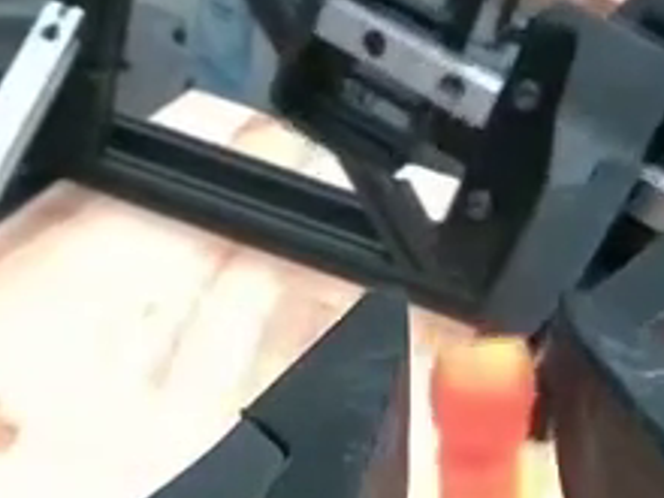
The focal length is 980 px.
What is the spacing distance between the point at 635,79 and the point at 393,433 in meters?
0.105

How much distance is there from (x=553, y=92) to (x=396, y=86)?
4.7 cm

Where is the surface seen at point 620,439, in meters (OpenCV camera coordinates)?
(0.025, 0.016, 0.083)

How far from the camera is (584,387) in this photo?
3.62 inches

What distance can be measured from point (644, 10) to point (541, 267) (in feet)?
0.255

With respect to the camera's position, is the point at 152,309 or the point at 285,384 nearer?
the point at 285,384

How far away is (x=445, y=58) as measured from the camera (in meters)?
0.201

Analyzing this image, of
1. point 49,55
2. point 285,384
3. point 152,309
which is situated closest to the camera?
point 285,384

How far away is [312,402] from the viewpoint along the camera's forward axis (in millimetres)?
79

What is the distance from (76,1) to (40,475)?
0.277m

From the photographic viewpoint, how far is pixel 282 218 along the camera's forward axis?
1.951ft

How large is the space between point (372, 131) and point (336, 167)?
0.456m

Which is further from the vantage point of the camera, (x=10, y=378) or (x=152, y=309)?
(x=152, y=309)

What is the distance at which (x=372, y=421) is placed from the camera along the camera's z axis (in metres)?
0.076

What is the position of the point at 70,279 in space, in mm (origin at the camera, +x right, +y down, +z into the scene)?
(-133, 15, 521)

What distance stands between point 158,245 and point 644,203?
42.1 cm

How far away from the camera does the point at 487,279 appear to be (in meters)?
0.188

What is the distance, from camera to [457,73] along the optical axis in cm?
19.8

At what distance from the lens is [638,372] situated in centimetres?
8.4

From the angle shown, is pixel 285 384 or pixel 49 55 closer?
pixel 285 384

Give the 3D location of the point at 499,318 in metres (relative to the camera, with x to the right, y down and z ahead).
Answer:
(0.022, 0.009, 0.128)

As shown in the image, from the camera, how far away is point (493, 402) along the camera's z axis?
114 millimetres

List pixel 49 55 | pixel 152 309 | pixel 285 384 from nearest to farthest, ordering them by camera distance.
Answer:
pixel 285 384 → pixel 152 309 → pixel 49 55
